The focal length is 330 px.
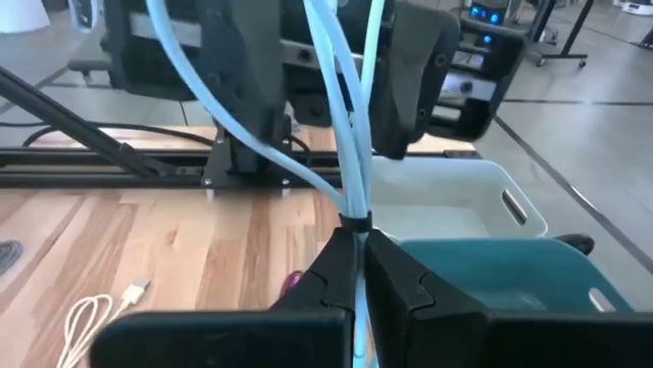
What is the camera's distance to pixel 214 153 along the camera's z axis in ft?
1.64

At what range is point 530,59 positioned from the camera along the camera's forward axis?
3.96 m

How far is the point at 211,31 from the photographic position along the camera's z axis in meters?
0.12

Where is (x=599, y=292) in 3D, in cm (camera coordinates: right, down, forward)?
(25.1, 9.9, 30.5)

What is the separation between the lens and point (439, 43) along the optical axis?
0.462ft

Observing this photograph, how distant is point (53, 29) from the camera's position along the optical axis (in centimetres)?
338.8

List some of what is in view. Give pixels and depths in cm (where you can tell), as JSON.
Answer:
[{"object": "white bin", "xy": [448, 199], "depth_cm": 46.9}, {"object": "teal bin", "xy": [490, 271], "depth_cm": 34.8}, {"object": "gathered strands", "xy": [355, 221]}]

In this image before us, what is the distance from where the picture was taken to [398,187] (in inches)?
17.78

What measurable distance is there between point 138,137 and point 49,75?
281.1cm

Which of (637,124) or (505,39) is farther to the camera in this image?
(637,124)

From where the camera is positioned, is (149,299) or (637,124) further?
(637,124)

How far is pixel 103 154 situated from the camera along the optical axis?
1.405ft

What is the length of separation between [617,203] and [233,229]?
7.949 ft

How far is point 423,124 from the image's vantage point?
166mm

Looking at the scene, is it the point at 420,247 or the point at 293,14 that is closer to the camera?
the point at 293,14

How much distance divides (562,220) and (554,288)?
183.1 centimetres

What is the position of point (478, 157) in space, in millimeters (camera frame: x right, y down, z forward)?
(244, -45, 537)

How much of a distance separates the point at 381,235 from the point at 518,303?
13.45 inches
